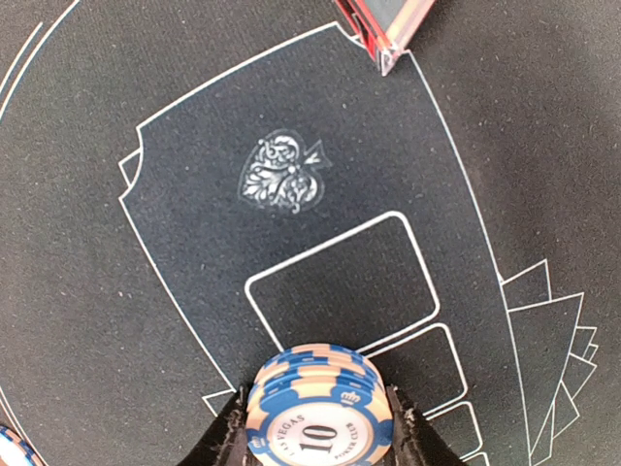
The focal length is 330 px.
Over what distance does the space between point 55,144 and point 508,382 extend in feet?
0.547

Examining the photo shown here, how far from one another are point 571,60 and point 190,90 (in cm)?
11.4

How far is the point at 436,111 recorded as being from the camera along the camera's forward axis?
0.249 ft

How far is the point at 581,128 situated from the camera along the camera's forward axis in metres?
0.076

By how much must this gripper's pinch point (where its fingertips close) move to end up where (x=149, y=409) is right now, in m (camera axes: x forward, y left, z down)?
(0.001, 0.059, 0.008)

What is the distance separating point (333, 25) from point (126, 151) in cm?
6.3

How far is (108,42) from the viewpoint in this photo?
70 millimetres

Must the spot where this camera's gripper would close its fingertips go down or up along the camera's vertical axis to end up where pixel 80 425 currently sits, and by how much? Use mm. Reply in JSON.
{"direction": "down", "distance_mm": 28}

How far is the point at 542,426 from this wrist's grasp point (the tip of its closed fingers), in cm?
10.0

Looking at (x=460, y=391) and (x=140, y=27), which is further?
(x=460, y=391)

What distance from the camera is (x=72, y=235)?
0.267 feet

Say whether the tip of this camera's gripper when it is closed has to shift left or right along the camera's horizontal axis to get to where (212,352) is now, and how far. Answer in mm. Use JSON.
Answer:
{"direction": "left", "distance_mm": 32}

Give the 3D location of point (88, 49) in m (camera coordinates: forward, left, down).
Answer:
(0.071, 0.066, -0.053)

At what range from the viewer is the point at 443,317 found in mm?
87

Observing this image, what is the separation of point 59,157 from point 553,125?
0.147 m

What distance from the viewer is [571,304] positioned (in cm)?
8.8

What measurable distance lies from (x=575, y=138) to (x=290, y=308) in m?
0.100

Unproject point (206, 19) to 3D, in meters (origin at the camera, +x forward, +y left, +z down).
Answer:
(0.071, 0.028, -0.055)

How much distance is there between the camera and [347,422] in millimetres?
72

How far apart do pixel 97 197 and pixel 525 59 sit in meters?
0.129

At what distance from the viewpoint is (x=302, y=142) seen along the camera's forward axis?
0.077m

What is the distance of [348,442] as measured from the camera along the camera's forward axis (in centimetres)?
7.4

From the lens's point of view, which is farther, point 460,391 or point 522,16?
point 460,391

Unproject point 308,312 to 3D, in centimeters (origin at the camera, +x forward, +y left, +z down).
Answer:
(8.6, 0.2, 2.2)
